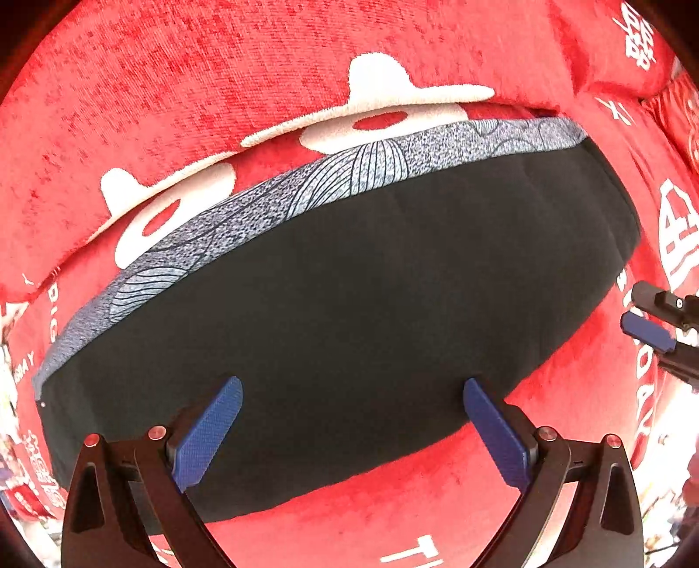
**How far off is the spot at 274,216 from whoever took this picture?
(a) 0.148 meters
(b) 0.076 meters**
(a) 0.148 meters

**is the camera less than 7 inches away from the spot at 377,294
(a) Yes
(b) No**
(a) Yes

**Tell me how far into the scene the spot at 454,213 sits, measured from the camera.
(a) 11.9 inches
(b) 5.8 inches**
(b) 5.8 inches

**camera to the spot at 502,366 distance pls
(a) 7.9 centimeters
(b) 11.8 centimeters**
(b) 11.8 centimeters

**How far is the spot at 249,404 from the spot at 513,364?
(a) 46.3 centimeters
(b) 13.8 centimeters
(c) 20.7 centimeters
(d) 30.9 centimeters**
(b) 13.8 centimeters

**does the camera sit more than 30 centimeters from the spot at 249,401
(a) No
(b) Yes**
(a) No

